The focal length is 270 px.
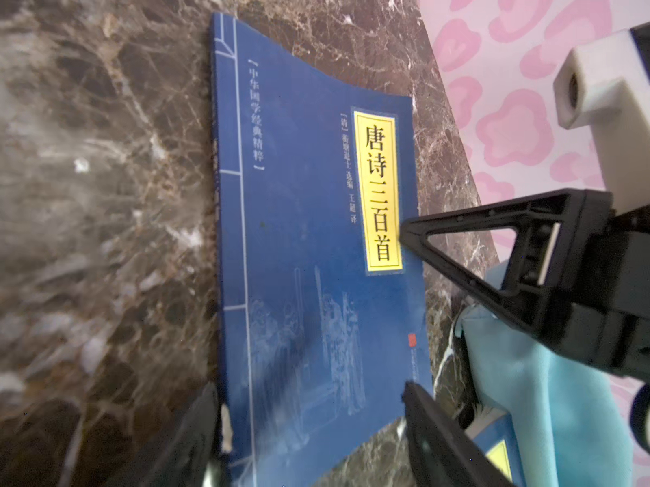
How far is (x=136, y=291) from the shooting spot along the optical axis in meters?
0.086

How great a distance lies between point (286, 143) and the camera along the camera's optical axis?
129mm

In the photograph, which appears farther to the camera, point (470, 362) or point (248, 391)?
point (470, 362)

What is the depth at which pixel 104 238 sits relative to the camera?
0.082m

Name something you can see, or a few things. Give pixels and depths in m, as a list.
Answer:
- yellow title label (379,192): 0.170 m

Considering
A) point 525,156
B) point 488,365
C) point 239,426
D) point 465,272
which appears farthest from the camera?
point 525,156

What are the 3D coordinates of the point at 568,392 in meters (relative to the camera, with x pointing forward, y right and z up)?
(0.206, 0.172, -0.099)

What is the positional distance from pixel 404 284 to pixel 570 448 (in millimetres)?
189

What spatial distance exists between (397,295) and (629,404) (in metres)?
0.523

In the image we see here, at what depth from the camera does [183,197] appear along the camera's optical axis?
3.98 inches

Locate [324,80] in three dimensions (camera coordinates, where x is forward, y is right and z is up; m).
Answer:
(0.154, -0.001, 0.087)

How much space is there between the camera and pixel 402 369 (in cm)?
16.1

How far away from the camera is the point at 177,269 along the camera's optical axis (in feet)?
0.316

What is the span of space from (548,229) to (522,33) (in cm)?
31.8

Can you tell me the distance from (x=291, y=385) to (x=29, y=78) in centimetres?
13.1

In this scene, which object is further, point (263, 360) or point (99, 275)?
point (263, 360)

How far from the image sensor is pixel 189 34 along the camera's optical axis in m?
0.113

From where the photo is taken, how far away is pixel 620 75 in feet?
0.436
